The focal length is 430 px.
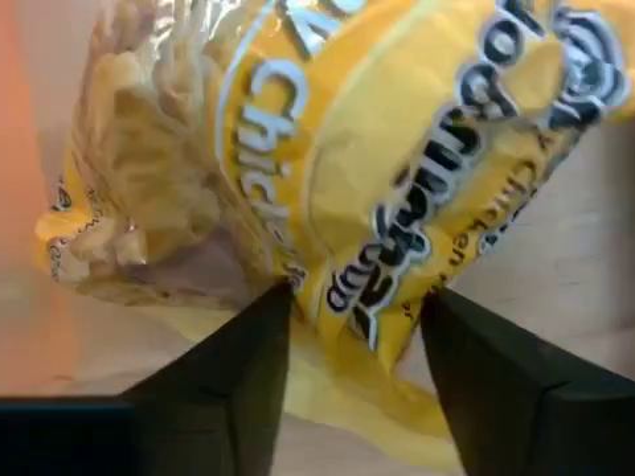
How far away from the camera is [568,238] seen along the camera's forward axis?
0.129 metres

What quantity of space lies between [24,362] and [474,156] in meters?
0.149

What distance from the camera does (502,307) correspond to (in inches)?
5.27

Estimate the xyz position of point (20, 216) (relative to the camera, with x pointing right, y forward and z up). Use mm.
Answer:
(-90, 131, 7)

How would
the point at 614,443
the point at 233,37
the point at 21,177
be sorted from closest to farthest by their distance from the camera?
the point at 614,443, the point at 233,37, the point at 21,177

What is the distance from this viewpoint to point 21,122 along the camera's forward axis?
126mm

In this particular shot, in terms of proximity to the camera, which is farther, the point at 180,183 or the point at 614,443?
the point at 180,183

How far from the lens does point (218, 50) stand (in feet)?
0.230

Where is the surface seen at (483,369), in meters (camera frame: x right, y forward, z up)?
(0.029, 0.074, -0.023)

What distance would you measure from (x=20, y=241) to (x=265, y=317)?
9.5 centimetres

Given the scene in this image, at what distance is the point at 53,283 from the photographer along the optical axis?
0.134 meters

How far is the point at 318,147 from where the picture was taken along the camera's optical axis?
0.225ft

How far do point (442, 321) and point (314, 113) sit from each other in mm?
52

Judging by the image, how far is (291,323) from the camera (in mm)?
95

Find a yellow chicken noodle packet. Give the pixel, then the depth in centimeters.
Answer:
(338,172), 7.0 centimeters

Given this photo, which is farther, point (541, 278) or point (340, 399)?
point (541, 278)

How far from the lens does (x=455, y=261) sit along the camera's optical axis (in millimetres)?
80
